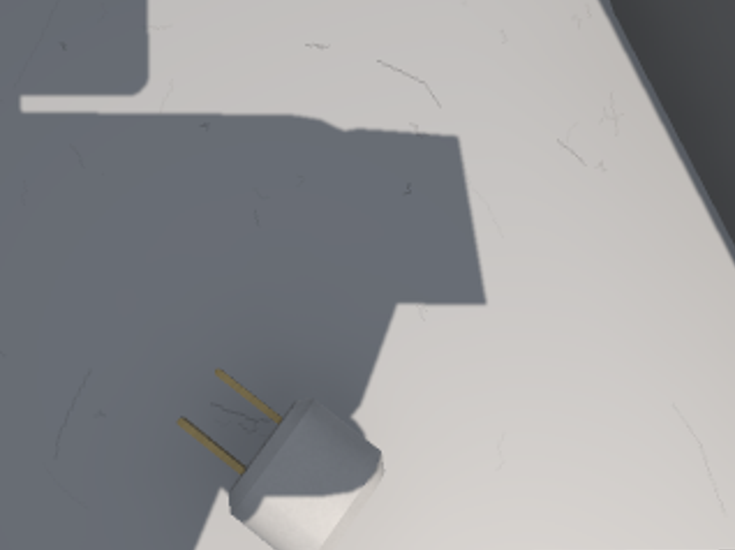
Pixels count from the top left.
Q1. If you stretched a string from the spot at pixel (204, 220) straight to the plug at pixel (299, 477), how long would it be (m)?
A1. 0.063 m

Q2. Can you tell how far the plug at pixel (299, 477) is from the camera (m)?
A2. 0.180 m

Q3. the spot at pixel (680, 132) vs the spot at pixel (301, 539), which is further away
A3. the spot at pixel (680, 132)

Q4. What's the depth of the spot at pixel (387, 135) in this frame (m)?
A4. 0.213 m

Q5. Compute the norm of the vector from the spot at pixel (373, 509) to the spot at pixel (301, 539). (Unit: m)
A5. 0.028 m

